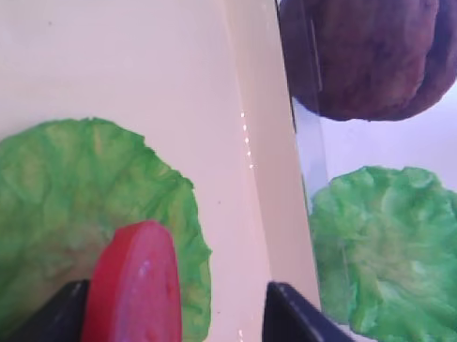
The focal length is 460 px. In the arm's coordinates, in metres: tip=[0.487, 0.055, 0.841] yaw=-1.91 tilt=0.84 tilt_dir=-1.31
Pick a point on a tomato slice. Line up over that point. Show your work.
Tomato slice: pixel (132, 335)
Where the gripper would land: (91, 284)
Error right in the picture: about -0.017 m (measured parallel to the ground, though from here the point appears right of the landing spot)
Error up in the picture: about -0.006 m
Picture right, in the arm's axes = (cos(yaw), sin(yaw)) = (cos(-1.91), sin(-1.91)) = (-0.333, -0.943)
Picture up, in the arm's axes = (-sin(yaw), cos(yaw)) = (0.943, -0.333)
Move = error right * picture right + error up * picture up = -0.017 * (-0.333, -0.943) + (-0.006) * (0.943, -0.333) = (0.000, 0.018) m
Target = tip + move = (0.487, 0.055) + (0.000, 0.018) = (0.487, 0.073) m
Distance to move = sqrt(0.000^2 + 0.018^2) = 0.018 m
Lined up before moving (within 0.02 m)? 0.018 < 0.02, so yes
